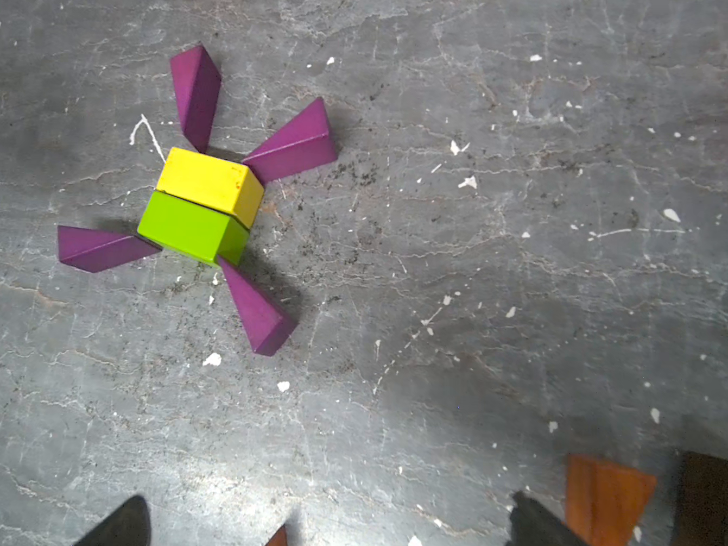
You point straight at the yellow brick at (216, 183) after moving 3 inches to the left and 2 inches up.
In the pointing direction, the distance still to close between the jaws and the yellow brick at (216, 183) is 7 inches.
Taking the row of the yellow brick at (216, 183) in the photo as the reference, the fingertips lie below it.
